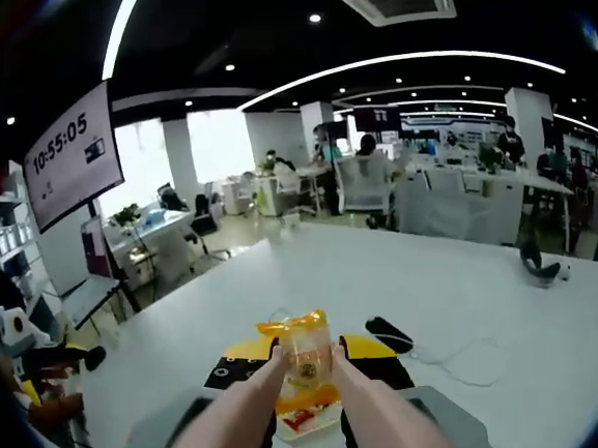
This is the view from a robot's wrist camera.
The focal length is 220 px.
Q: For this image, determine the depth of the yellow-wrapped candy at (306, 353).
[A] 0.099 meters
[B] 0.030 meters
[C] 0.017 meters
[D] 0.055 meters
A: A
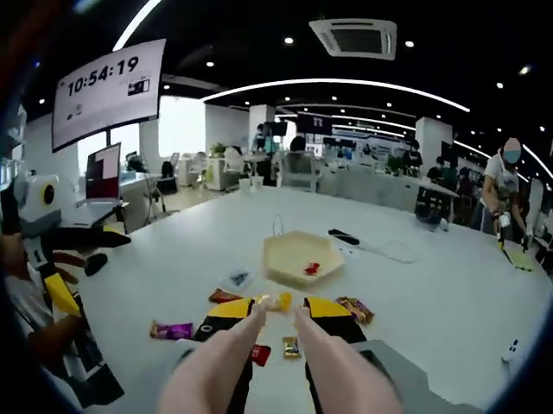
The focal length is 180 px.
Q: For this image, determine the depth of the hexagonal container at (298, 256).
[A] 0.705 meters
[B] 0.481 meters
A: B
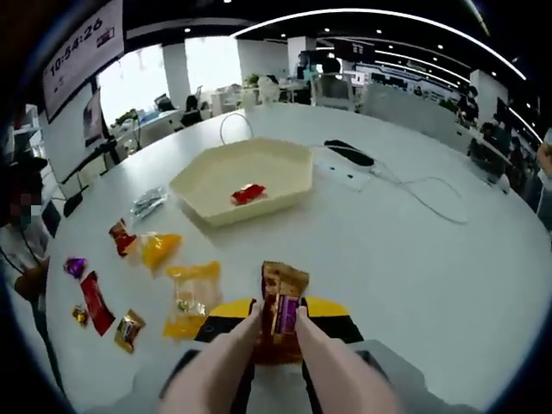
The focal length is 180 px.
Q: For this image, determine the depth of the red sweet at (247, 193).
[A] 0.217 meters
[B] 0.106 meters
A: A
